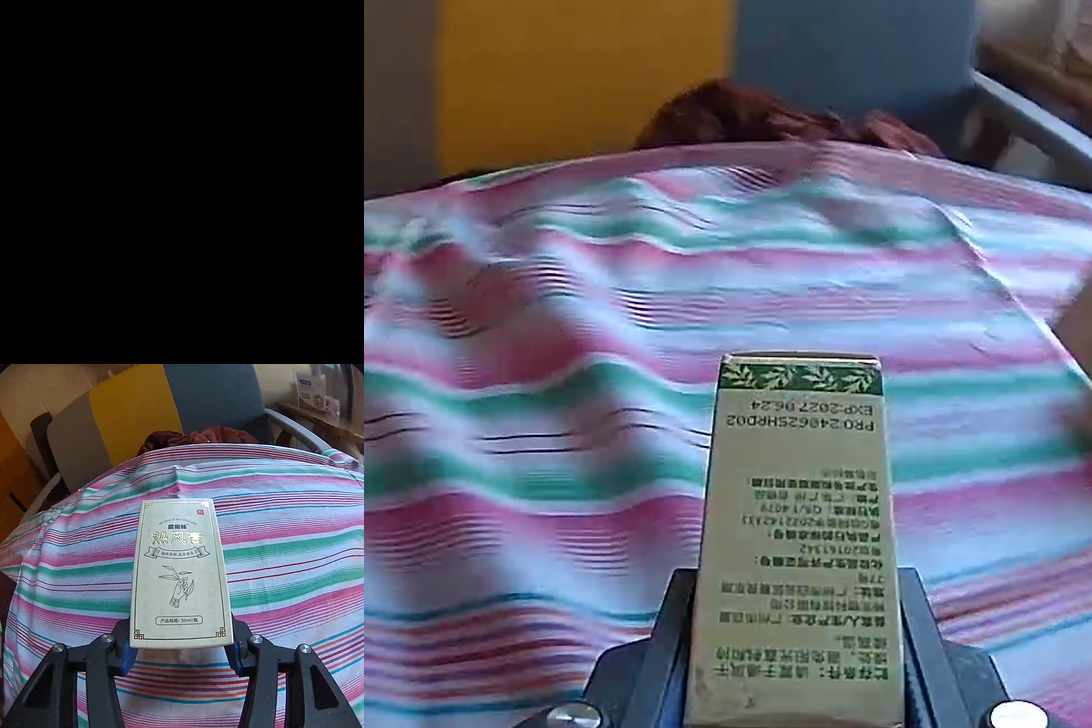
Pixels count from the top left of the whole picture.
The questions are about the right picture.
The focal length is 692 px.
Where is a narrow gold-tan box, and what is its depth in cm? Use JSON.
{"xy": [797, 520], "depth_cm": 10.4}
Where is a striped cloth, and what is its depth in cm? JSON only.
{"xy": [584, 318], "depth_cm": 27.4}
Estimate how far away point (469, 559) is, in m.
0.19
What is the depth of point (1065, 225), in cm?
49.4
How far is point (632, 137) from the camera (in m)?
0.83
